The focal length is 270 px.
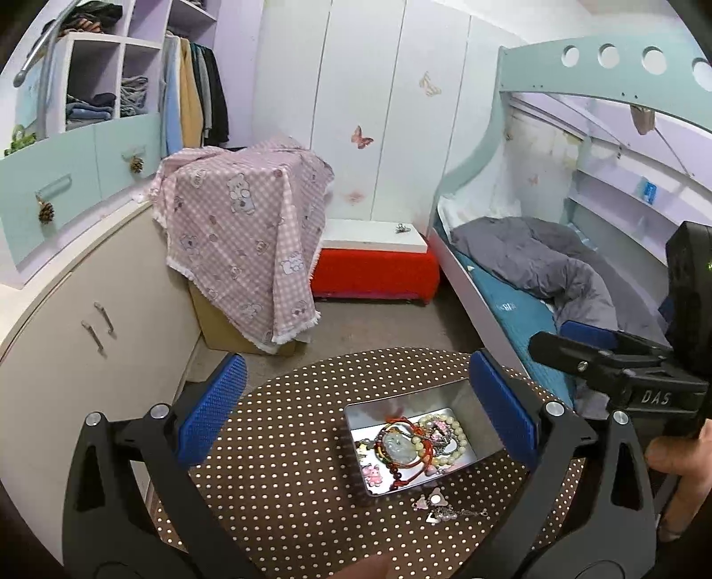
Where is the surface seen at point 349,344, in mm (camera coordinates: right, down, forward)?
(-35, 333, 1309)

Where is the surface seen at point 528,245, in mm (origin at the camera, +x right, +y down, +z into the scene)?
(878, -157, 1210)

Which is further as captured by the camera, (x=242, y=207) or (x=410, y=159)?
(x=410, y=159)

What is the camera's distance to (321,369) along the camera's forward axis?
341mm

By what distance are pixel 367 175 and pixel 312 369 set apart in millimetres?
1355

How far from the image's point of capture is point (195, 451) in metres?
0.060

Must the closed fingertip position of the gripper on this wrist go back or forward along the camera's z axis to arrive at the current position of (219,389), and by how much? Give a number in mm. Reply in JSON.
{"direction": "back", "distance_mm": 46}

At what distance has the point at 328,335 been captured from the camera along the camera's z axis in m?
1.341

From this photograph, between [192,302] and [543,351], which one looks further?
[192,302]

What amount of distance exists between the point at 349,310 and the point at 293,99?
3.950 feet

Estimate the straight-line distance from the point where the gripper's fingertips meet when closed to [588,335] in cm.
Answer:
20.0

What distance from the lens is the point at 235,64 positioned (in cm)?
99.3

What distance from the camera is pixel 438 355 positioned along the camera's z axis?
37.8 cm

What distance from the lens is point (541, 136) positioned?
53.63 inches

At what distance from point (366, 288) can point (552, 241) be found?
3.598 feet

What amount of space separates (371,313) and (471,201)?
93.3 centimetres

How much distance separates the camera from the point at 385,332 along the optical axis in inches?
55.07

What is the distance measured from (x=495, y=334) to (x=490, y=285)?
0.808ft

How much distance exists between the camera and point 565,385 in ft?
2.091

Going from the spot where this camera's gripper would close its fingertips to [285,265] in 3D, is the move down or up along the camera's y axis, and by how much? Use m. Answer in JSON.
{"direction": "up", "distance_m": 0.067}

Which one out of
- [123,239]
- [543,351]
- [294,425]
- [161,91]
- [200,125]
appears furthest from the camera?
[200,125]

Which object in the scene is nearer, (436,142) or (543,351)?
(543,351)

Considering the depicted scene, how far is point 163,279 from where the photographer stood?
79.7 centimetres

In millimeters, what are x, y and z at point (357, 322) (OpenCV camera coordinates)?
(-1, 246, 1439)

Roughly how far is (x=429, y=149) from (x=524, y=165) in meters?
0.701

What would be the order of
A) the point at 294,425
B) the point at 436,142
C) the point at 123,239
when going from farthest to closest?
the point at 436,142 → the point at 123,239 → the point at 294,425

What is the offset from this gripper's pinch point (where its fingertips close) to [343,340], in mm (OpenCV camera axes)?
(-66, 284, 1192)
